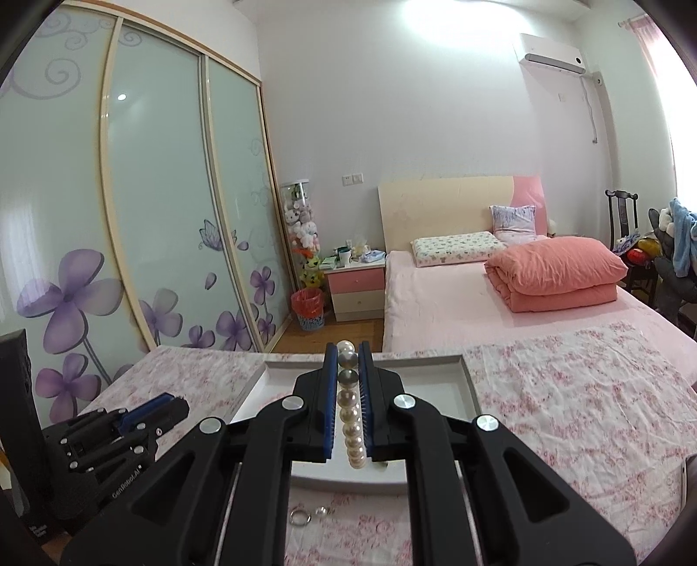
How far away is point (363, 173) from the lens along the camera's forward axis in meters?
2.093

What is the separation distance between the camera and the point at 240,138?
5.508 feet

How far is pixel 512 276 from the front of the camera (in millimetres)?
1015

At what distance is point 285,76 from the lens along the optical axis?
1864 millimetres

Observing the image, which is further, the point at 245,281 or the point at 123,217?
the point at 245,281

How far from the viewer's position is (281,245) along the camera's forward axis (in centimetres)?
229.1

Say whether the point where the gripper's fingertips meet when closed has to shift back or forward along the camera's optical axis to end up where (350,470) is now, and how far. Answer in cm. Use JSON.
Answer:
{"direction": "forward", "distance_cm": 11.7}

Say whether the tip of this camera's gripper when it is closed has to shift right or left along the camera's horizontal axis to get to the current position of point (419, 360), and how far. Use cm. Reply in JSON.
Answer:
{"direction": "right", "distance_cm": 10.6}

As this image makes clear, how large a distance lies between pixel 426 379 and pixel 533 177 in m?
2.324

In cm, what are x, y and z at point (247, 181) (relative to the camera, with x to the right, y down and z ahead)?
(-74.1, -74.6, 179.5)

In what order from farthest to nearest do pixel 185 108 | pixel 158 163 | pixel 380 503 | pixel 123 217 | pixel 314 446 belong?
pixel 185 108 > pixel 158 163 > pixel 123 217 > pixel 380 503 > pixel 314 446

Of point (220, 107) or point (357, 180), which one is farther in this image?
point (357, 180)

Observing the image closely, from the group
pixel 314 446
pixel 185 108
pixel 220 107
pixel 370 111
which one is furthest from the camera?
pixel 370 111

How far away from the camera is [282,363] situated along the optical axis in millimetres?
424

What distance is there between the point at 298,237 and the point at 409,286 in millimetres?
1054

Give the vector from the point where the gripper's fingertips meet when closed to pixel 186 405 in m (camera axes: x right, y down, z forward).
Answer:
(-0.125, 0.058, 0.034)

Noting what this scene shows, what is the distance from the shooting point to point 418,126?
6.184 ft

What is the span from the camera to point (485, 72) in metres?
1.576

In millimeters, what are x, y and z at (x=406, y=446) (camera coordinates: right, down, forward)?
(16, 46, 64)

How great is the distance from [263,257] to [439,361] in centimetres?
179.3

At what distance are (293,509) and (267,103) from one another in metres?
2.663

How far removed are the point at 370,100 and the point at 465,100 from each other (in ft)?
2.663

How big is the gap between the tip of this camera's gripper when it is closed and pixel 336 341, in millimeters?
1828

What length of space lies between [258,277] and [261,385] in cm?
156.4

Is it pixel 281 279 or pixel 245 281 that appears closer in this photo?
pixel 245 281

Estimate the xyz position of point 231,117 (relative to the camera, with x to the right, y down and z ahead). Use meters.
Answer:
(-0.841, -1.192, 1.544)

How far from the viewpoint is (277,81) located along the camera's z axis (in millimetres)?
1889
